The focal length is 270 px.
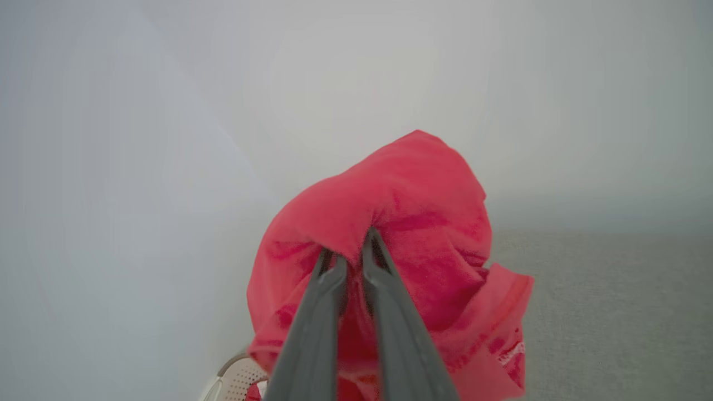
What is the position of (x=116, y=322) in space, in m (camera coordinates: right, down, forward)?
(-0.405, 0.186, 0.443)

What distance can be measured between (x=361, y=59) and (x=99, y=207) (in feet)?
1.541

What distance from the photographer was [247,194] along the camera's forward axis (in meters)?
0.694

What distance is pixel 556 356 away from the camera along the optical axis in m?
0.302

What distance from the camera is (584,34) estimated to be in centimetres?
30.7

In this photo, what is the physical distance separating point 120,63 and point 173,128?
0.126m

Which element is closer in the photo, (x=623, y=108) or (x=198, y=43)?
(x=623, y=108)

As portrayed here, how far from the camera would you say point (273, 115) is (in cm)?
55.8

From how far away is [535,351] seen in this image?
309 millimetres

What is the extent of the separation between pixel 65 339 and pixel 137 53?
0.468 meters

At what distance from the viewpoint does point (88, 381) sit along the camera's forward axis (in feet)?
1.336

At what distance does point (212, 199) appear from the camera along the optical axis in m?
0.604

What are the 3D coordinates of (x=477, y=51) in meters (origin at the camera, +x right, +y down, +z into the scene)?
(0.160, -0.215, 0.357)

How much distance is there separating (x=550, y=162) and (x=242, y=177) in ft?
2.124

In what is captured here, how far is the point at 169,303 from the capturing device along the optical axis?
526 mm

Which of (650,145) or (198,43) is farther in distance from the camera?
(198,43)

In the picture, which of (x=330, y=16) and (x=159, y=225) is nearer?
(x=330, y=16)

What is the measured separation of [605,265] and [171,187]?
72.0 centimetres

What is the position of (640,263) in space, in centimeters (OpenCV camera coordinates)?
(37.9, 6.7, 34.7)

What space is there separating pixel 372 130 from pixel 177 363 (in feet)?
2.012

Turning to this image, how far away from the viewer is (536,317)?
334 mm
